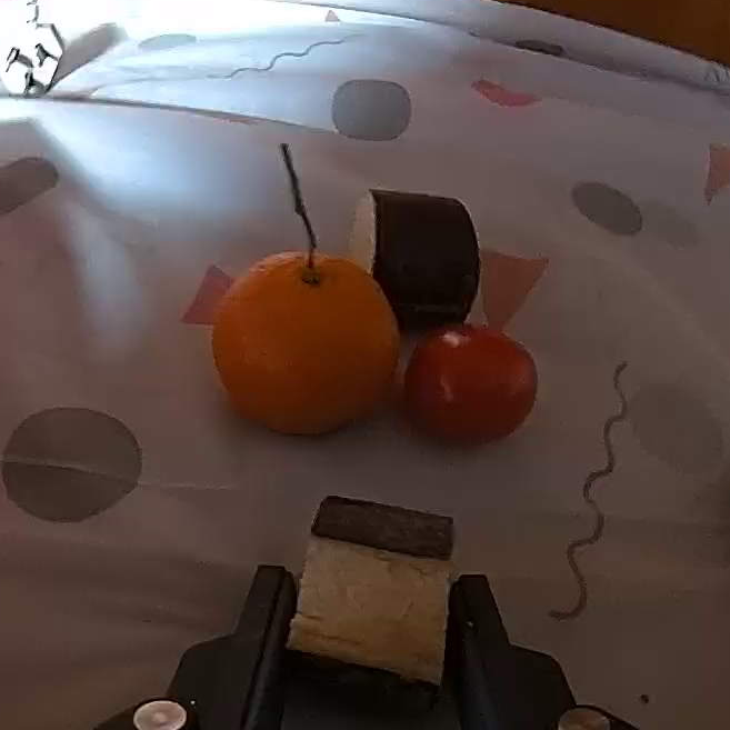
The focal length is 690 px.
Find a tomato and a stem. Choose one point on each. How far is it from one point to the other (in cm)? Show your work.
Tomato: pixel (469, 382), depth: about 14.7 cm
Stem: pixel (296, 197), depth: about 21.2 cm
Gap in the image plane: about 7.7 cm
Depth gap = 21.2 - 14.7 = 6.5 cm
Distance = sqrt(gap in the image plane^2 + depth gap^2) = sqrt(7.7^2 + 6.5^2) = 10.1 cm
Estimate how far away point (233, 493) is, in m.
0.137
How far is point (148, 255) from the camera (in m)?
0.183
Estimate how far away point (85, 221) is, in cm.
18.7
